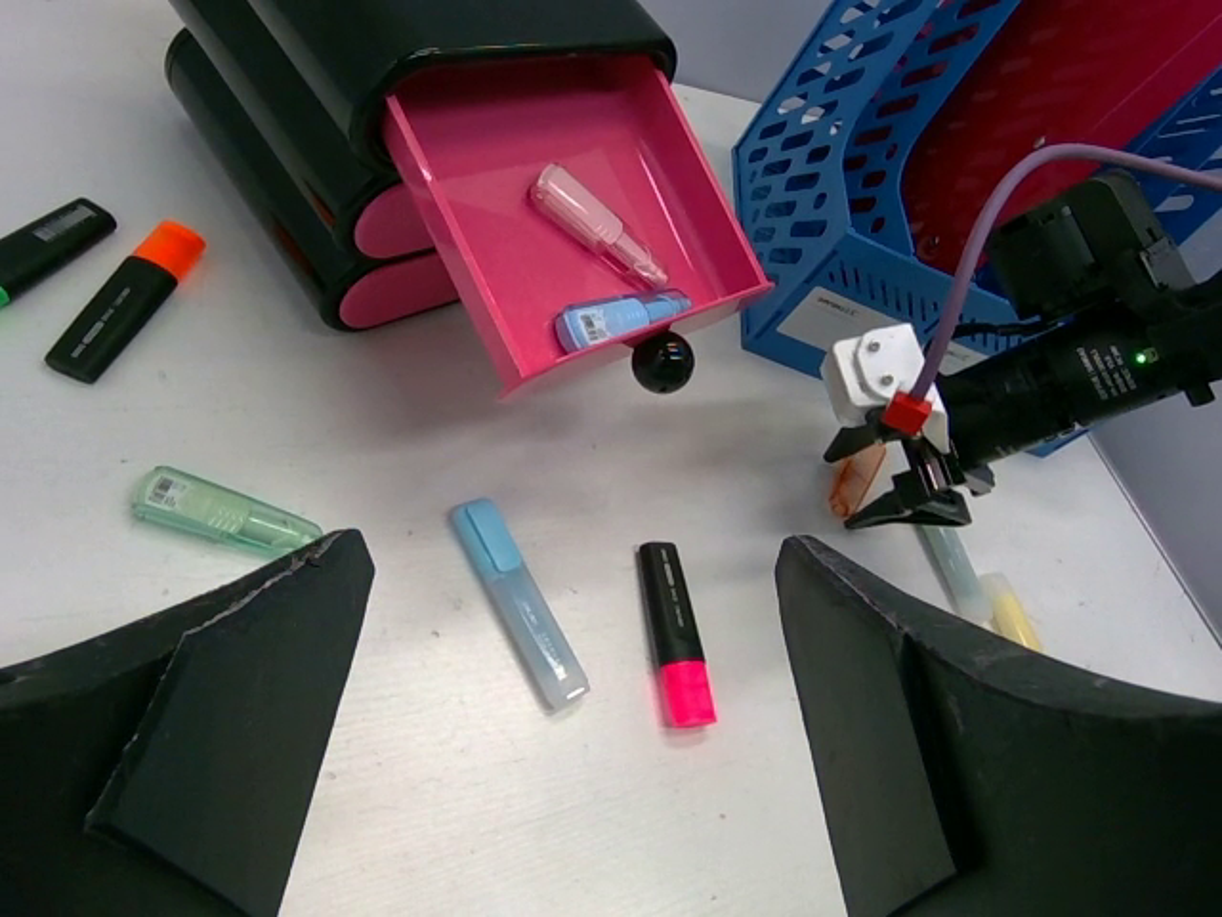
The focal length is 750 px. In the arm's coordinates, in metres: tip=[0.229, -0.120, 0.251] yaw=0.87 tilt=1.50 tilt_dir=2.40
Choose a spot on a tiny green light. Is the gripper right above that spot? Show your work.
Tiny green light: at (1144, 358)
Where the gripper would land: (365, 781)
Offset right in the image ≈ 0.305 m
Offset up in the image ≈ 0.179 m
Image right, in the arm's axes = (cos(yaw), sin(yaw)) = (cos(0.87), sin(0.87)) = (0.645, 0.764)
Image up, in the arm's axes = (-sin(yaw), cos(yaw)) = (-0.764, 0.645)
Move = offset right × image right + offset up × image up = 0.305 × (0.645, 0.764) + 0.179 × (-0.764, 0.645) = (0.060, 0.348) m
Goal = tip + move = (0.229, -0.120) + (0.060, 0.348) = (0.289, 0.228) m
Distance to move = √(0.060² + 0.348²) = 0.353 m
Lined up (within 0.02 m)? 0.353 ≥ 0.02, so no
